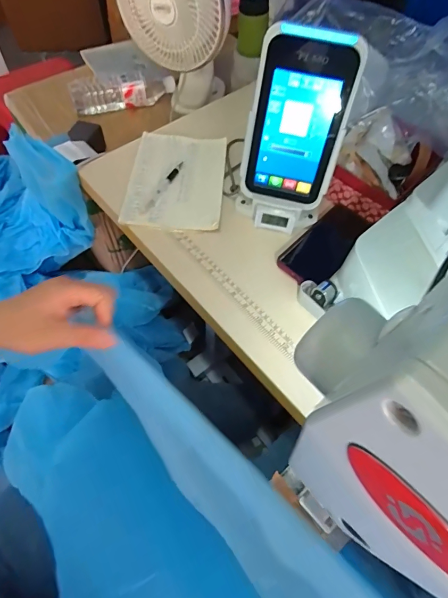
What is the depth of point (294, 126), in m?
0.496
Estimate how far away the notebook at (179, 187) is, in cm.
63.0
